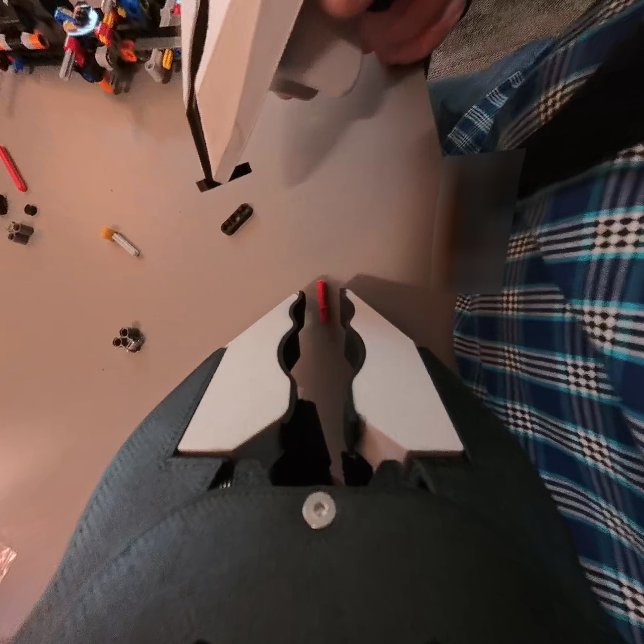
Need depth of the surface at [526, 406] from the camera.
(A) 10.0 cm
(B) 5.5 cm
A

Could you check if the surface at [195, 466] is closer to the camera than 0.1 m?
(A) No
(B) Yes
B

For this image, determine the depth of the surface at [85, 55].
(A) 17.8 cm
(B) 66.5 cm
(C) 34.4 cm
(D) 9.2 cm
A

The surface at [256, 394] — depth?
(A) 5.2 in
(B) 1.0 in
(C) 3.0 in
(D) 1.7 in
C

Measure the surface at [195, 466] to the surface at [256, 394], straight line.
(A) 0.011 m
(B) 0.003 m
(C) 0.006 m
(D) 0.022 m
D

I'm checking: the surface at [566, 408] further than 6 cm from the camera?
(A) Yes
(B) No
A

